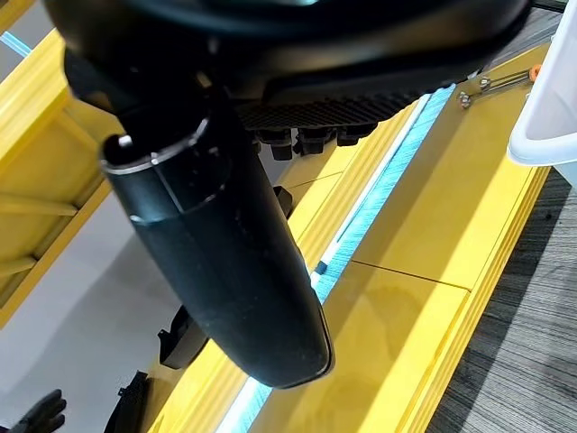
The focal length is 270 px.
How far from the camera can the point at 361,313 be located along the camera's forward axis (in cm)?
65.0

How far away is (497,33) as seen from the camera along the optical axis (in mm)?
64

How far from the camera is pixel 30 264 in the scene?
58.5 cm

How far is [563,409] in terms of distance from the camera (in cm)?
49.4

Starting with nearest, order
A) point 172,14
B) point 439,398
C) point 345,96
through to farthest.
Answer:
point 172,14
point 345,96
point 439,398

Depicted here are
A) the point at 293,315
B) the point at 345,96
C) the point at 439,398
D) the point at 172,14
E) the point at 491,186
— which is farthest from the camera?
the point at 491,186

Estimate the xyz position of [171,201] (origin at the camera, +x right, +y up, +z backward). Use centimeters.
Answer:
(-2.6, 0.5, -6.1)

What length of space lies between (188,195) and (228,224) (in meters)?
0.01

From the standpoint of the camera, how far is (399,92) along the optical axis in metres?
0.07

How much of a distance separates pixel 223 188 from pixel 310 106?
0.03 meters

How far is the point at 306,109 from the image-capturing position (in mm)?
68

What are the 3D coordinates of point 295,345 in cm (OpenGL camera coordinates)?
(0.3, -4.5, -10.1)

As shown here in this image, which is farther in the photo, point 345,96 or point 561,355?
point 561,355

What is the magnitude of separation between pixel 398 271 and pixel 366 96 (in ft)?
2.13

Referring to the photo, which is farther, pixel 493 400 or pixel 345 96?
pixel 493 400

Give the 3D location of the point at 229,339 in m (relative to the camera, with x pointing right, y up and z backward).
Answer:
(-0.019, -0.037, -0.087)

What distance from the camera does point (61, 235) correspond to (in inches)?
23.34

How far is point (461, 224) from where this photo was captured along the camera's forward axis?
60.4 centimetres

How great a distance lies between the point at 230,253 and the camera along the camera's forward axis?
69mm

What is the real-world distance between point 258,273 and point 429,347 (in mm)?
520

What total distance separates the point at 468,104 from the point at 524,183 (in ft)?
1.48

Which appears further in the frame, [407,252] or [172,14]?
[407,252]

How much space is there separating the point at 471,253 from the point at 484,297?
8.9 centimetres
